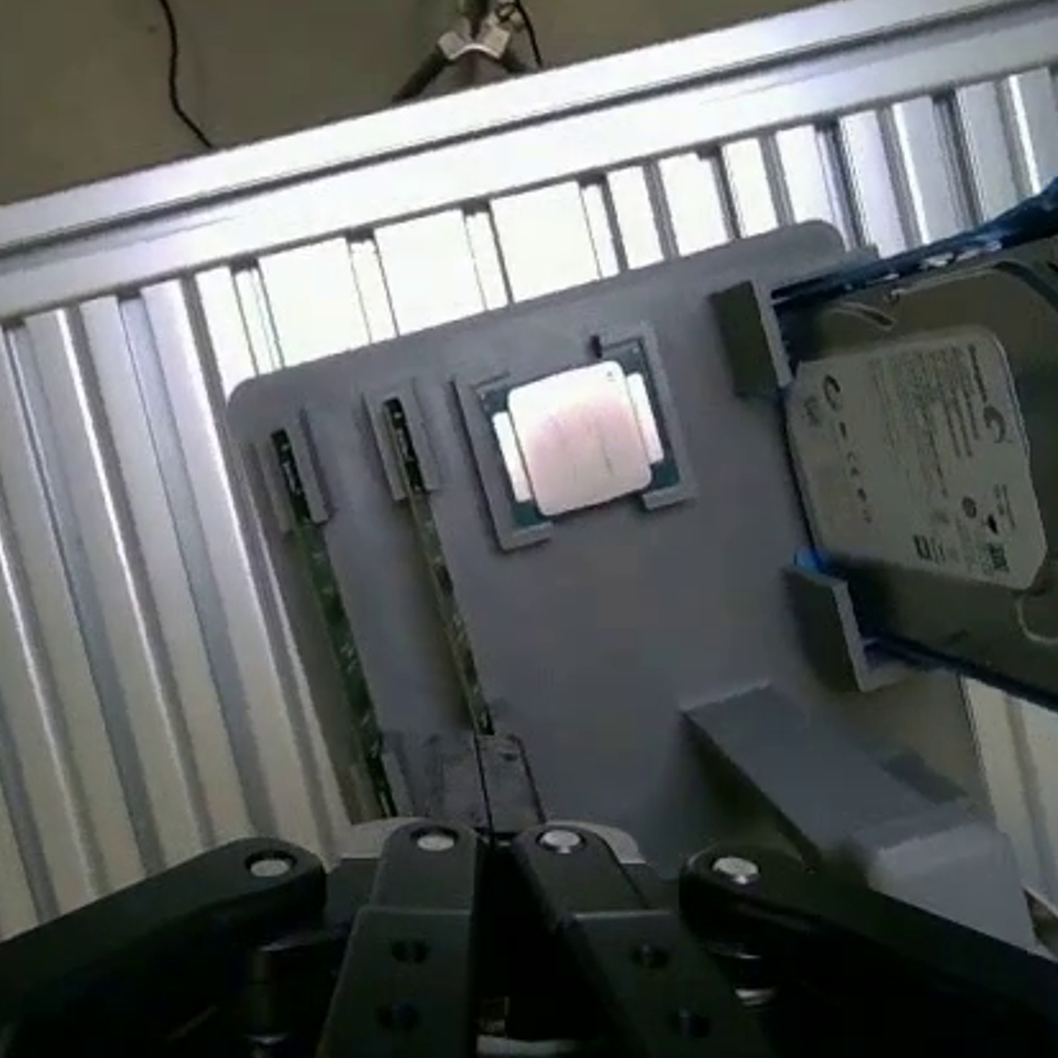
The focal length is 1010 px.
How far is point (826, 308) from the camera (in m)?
0.277
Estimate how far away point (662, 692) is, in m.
0.333
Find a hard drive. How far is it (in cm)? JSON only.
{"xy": [969, 457], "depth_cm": 22.7}
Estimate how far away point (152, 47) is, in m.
1.151
